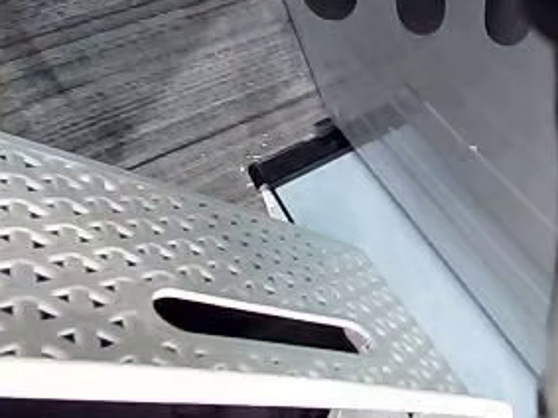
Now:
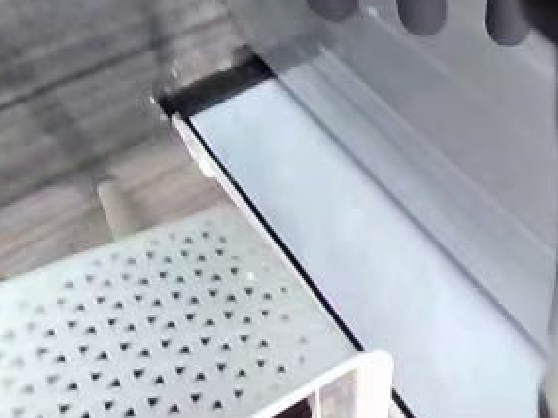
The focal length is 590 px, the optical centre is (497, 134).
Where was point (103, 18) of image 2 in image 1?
[206, 96]
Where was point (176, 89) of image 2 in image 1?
[264, 158]
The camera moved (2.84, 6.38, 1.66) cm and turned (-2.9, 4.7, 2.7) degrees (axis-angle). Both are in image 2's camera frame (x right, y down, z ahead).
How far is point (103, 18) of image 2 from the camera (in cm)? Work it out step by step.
In image 1: (206, 96)
Lens distortion: small
Corrected for the turn = (206, 96) rotated by (2.9, -4.7, -2.7) degrees = (139, 79)
Parallax in y = 79 - 18 = 61 px
Pixels from centre = 79 - 134 = -55 px
Depth = (focal length * move down - pixels from centre * move ahead) / parallax = (590 * 6.38 - (-55) * 1.66) / 61 = (3764.2 - (-91.3)) / 61 = 3855.5 / 61 = 63.2 cm
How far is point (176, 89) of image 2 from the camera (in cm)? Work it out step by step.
In image 1: (264, 158)
Lens distortion: small
Corrected for the turn = (264, 158) rotated by (2.9, -4.7, -2.7) degrees = (207, 141)
Parallax in y = 141 - 89 = 52 px
Pixels from centre = 141 - 134 = 7 px
Depth = (focal length * move down - pixels from centre * move ahead) / parallax = (590 * 6.38 - 7 * 1.66) / 52 = (3764.2 - 11.62) / 52 = 3752.58 / 52 = 72.2 cm
